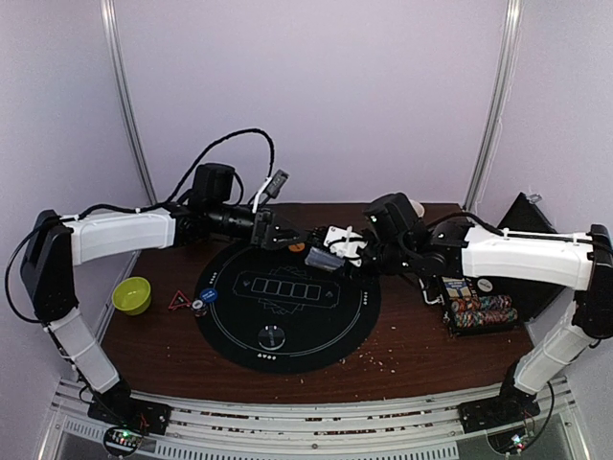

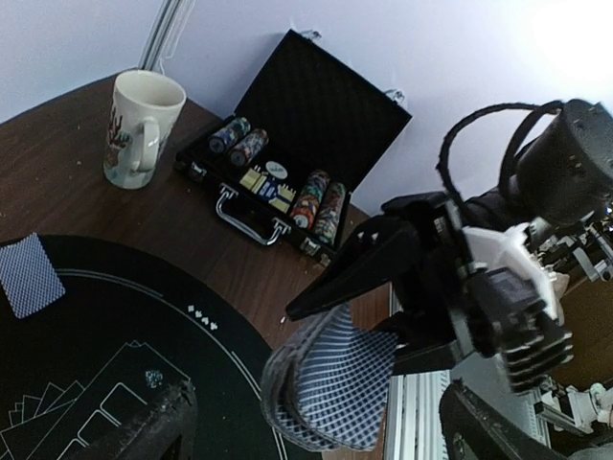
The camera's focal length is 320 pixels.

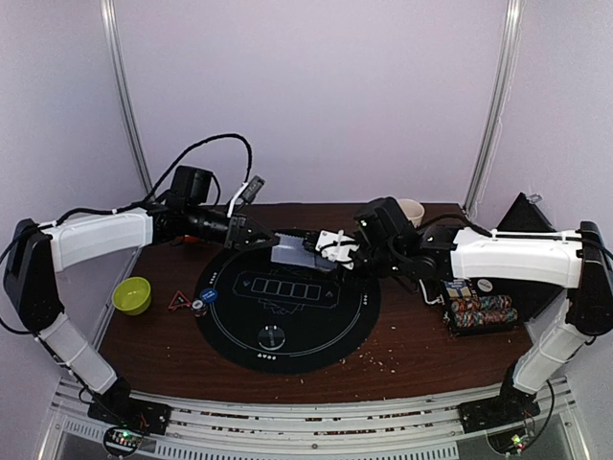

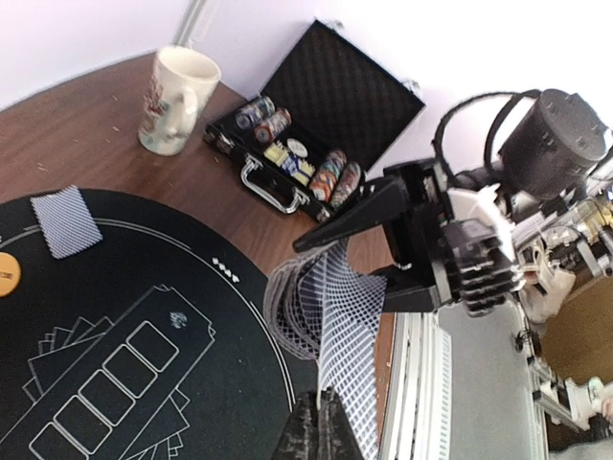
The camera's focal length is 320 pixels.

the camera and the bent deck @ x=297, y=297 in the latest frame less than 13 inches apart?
Yes.
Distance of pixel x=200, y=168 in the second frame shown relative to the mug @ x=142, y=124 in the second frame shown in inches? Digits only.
5.7
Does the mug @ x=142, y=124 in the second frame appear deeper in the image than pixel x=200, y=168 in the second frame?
No.
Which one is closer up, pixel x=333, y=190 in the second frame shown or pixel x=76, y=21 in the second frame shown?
pixel x=76, y=21 in the second frame shown
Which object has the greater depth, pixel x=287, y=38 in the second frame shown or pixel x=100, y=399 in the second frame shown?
pixel x=287, y=38 in the second frame shown
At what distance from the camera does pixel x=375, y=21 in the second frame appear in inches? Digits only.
20.4
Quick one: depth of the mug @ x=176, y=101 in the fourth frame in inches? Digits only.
14.1
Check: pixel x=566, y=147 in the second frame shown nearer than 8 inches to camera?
Yes.
